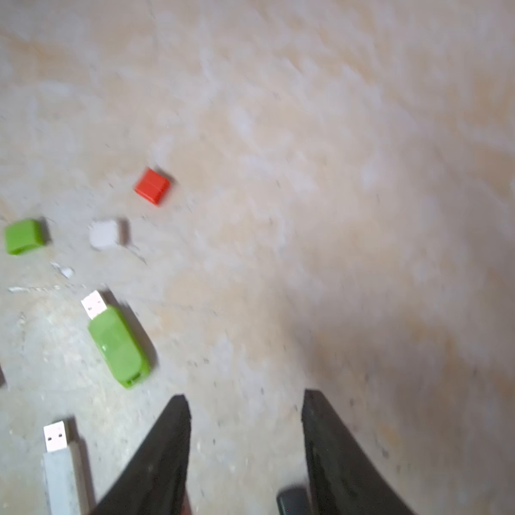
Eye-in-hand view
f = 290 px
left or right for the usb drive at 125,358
Left
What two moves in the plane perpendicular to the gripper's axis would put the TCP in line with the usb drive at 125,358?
Left 6.8 centimetres / down 3.5 centimetres
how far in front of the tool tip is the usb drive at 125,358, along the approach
5.8 centimetres
